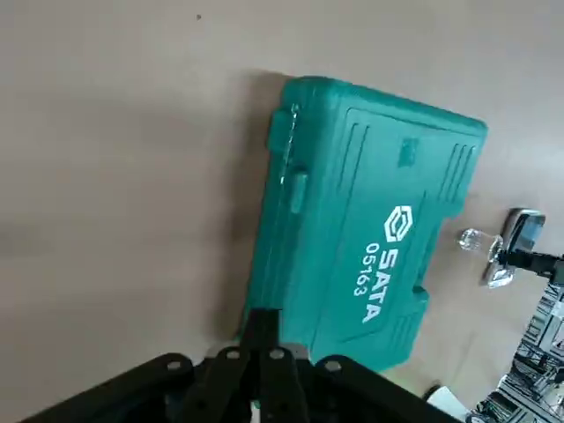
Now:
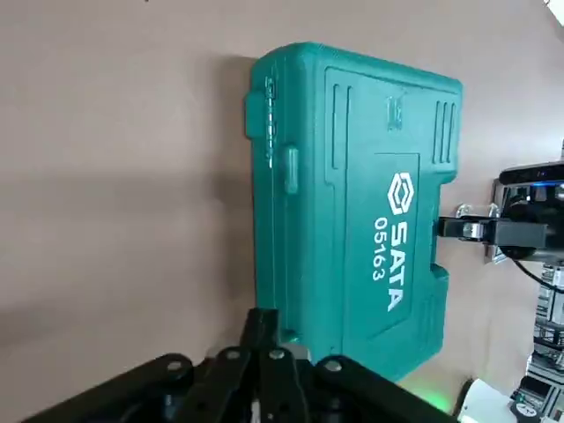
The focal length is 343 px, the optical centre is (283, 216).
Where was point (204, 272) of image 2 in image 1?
[207, 259]
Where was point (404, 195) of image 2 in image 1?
[401, 225]
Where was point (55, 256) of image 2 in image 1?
[86, 230]
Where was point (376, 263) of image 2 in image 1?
[360, 282]
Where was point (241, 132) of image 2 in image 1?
[264, 143]
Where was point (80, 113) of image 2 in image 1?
[124, 114]
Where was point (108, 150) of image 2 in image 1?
[143, 148]
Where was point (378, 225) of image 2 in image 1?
[369, 249]
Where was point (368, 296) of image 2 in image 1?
[346, 308]
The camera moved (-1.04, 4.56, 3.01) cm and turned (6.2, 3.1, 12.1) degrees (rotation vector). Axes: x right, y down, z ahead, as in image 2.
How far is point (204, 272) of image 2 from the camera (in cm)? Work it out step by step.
Match in image 1: (207, 259)
Lens distortion: small
Corrected for the turn = (207, 259) rotated by (-6.2, -3.1, -12.1) degrees = (201, 316)
Shift in y = 316 - 272 = 44 px
Pixels from centre = 316 - 216 = 100 px
Depth = (focal length × move down - pixels from centre × move ahead) / shift = (343 × 4.56 - 100 × 3.01) / 44 = (1564.08 - 301) / 44 = 1263.08 / 44 = 28.7 cm
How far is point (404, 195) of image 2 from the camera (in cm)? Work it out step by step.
Match in image 1: (401, 225)
Lens distortion: small
Corrected for the turn = (401, 225) rotated by (-6.2, -3.1, -12.1) degrees = (384, 239)
Shift in y = 239 - 195 = 44 px
Pixels from centre = 239 - 216 = 23 px
Depth = (focal length × move down - pixels from centre × move ahead) / shift = (343 × 4.56 - 23 × 3.01) / 44 = (1564.08 - 69.23) / 44 = 1494.85 / 44 = 34.0 cm
